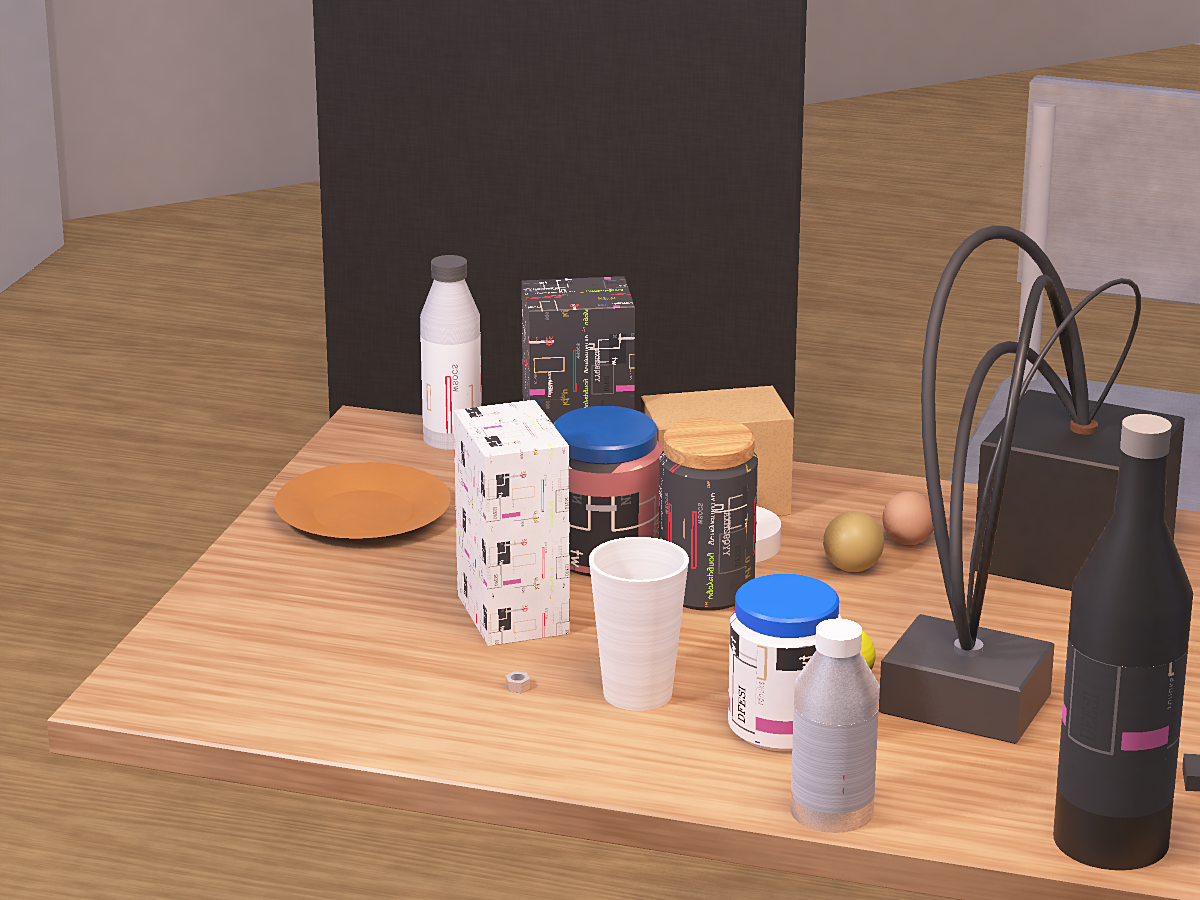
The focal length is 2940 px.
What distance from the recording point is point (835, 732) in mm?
1921

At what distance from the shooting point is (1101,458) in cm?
222.6

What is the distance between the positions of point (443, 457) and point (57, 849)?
1.280 metres

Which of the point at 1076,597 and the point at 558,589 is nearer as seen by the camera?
the point at 1076,597

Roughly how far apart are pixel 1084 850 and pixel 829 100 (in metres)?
4.436

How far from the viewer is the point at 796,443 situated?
4640mm

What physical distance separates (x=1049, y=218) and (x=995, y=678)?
1655 mm

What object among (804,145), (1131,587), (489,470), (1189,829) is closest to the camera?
(1131,587)

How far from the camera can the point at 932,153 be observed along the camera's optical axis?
5.922m

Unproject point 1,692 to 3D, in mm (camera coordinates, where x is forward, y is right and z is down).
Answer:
(3910, -796, 322)

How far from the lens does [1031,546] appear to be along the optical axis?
226.9cm

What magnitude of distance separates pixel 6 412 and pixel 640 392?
3.498 ft

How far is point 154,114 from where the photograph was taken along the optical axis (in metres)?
5.562

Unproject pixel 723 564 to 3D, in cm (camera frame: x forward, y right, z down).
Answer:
(221.9, 9.3, 8.6)

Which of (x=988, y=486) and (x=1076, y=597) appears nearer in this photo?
(x=1076, y=597)

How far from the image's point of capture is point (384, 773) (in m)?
2.025

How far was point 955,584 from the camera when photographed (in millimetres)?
2030
